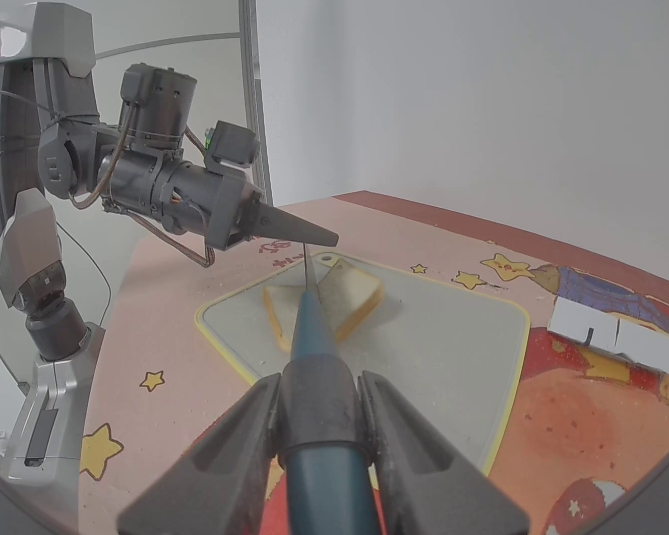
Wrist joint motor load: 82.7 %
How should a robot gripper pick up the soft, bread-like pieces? It should close slowly and squeeze lightly so the soft pieces aren't crushed or torn.
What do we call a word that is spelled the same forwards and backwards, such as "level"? It is called a palindrome.
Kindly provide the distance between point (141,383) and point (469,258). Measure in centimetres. 36.7
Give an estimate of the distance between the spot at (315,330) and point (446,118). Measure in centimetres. 53.2
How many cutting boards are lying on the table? There is one cutting board on the table.
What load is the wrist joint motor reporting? The wrist joint motor is reporting a load of 82.7 %.
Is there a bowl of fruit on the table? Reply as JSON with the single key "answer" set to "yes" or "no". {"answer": "no"}
